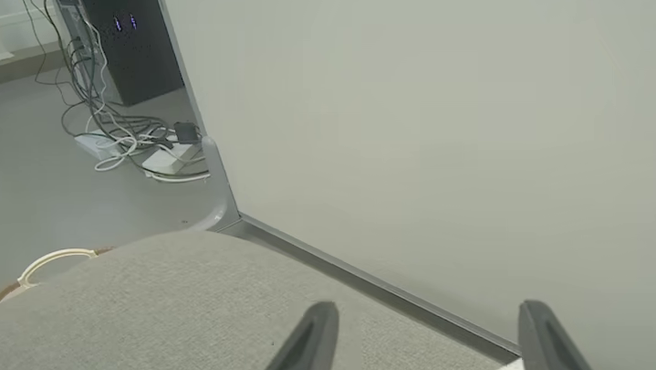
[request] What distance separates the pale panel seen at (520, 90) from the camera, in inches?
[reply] Around 18.2 inches.
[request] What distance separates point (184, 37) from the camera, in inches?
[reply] Around 34.7 inches.
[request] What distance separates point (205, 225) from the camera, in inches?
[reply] Around 41.2 inches.
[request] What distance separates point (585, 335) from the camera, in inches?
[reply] Around 19.7 inches.
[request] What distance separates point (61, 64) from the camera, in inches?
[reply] Around 98.1 inches.
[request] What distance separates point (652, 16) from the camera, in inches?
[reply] Around 13.9 inches.
